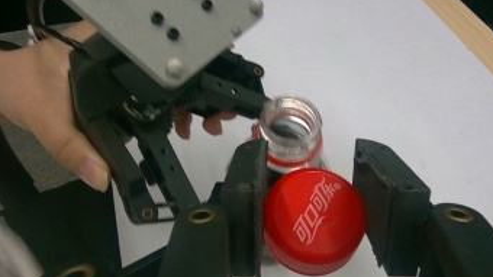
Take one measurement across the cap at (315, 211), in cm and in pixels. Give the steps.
Actual size ≈ 2.9 cm
Edges: (315, 167), (315, 274)
Apparent size = 274 - 167 = 107 px
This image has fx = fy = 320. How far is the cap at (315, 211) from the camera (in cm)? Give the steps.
Distance from the camera = focal length * actual size / apparent size = 320 * 2.9 / 107 = 8.7 cm
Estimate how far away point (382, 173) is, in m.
0.081
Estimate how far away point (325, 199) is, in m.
0.087
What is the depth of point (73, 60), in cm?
13.9
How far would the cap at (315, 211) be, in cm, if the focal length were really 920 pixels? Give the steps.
Distance from the camera = focal length * actual size / apparent size = 920 * 2.9 / 107 = 24.9 cm
